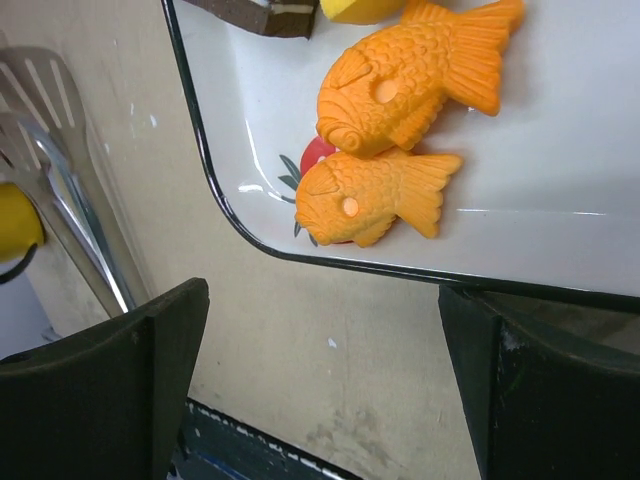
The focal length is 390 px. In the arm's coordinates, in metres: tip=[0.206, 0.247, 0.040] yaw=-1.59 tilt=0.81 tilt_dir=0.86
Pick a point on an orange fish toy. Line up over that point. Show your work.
Orange fish toy: pixel (385, 90)
Going straight down, the gripper lands at: (348, 271)
Gap right in the picture ≈ 0.022 m
Gap up in the picture ≈ 0.070 m
Picture right, in the arm's axes = (cos(yaw), sin(yaw)) = (cos(-1.59), sin(-1.59)) = (-0.019, -1.000)
Picture up, in the arm's axes = (-sin(yaw), cos(yaw)) = (1.000, -0.019)
Move = gap right × picture right + gap up × picture up = 0.022 × (-0.019, -1.000) + 0.070 × (1.000, -0.019) = (0.070, -0.023) m
Goal = tip + move = (0.206, 0.247) + (0.070, -0.023) = (0.276, 0.224) m
Length of the move = √(0.070² + (-0.023)²) = 0.074 m
Lined up before the move (within 0.02 m)? 0.074 ≥ 0.02, so no
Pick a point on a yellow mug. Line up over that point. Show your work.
Yellow mug: pixel (21, 227)
Going straight down, the gripper lands at: (348, 271)
Gap right in the picture ≈ -0.416 m
Gap up in the picture ≈ -0.072 m, ignoring height (the point only appears above the landing spot because of the viewpoint)
Picture right, in the arm's axes = (cos(yaw), sin(yaw)) = (cos(-1.59), sin(-1.59)) = (-0.019, -1.000)
Picture up, in the arm's axes = (-sin(yaw), cos(yaw)) = (1.000, -0.019)
Move = gap right × picture right + gap up × picture up = -0.416 × (-0.019, -1.000) + (-0.072) × (1.000, -0.019) = (-0.064, 0.417) m
Goal = tip + move = (0.206, 0.247) + (-0.064, 0.417) = (0.142, 0.664) m
Length of the move = √((-0.064)² + 0.417²) = 0.422 m
Lined up before the move (within 0.02 m)? 0.422 ≥ 0.02, so no
